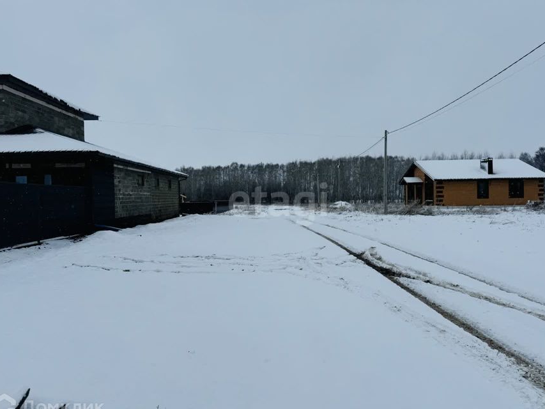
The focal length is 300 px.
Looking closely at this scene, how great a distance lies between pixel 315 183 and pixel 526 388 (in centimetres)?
7259

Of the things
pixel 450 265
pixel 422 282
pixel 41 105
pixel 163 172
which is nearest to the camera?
pixel 422 282

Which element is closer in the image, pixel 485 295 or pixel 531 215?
pixel 485 295

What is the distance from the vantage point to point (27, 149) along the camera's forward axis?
1143 centimetres

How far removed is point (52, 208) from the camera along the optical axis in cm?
1055

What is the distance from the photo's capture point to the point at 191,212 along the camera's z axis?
2918 cm

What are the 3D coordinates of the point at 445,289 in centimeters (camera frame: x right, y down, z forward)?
(304, 149, 516)

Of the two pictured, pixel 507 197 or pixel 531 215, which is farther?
pixel 507 197

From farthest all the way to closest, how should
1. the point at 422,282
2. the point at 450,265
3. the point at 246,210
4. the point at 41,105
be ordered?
the point at 246,210 > the point at 41,105 > the point at 450,265 > the point at 422,282

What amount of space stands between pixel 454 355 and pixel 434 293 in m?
2.21

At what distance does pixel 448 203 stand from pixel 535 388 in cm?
2915

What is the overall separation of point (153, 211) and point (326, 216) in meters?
12.7

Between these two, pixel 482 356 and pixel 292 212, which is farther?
pixel 292 212

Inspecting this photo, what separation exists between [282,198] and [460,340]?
67382mm

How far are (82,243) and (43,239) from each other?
1236 mm

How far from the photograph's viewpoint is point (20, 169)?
13.0 m

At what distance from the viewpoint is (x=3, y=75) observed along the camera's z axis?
43.4 ft

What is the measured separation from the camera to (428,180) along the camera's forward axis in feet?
98.6

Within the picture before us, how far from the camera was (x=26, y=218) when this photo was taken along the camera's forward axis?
9344 mm

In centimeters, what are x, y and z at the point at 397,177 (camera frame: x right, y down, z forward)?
(3154, -670, 7447)

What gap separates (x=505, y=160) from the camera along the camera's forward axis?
101 feet

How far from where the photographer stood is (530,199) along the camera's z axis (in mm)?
27517

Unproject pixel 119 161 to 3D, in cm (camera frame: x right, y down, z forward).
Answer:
(-713, -202, 1407)
